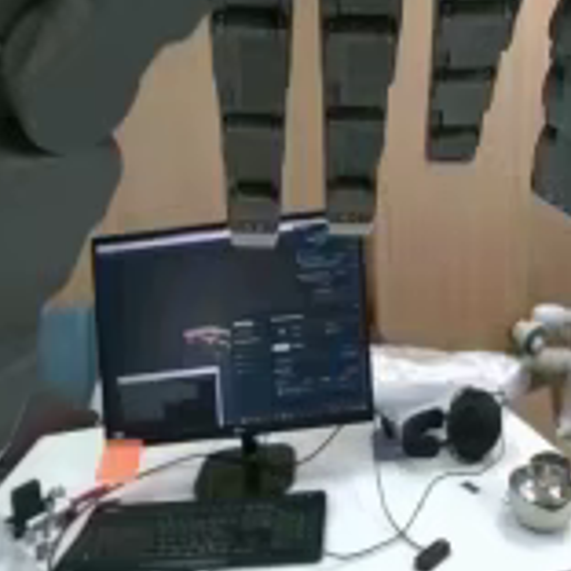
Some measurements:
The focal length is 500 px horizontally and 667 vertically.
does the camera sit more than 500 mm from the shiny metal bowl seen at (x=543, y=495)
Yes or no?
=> yes
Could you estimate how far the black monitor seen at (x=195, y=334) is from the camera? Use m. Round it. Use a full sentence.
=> The black monitor seen at (x=195, y=334) has a depth from the camera of 1.01 m.
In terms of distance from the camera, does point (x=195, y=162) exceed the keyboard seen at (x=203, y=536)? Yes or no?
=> yes
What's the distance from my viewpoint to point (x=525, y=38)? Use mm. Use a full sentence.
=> The camera sees point (x=525, y=38) at a depth of 2604 mm.
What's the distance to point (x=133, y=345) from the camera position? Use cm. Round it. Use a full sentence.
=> Looking through the camera, point (x=133, y=345) is about 102 cm away.
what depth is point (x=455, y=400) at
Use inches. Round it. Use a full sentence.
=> Point (x=455, y=400) sits 40 in from the camera.
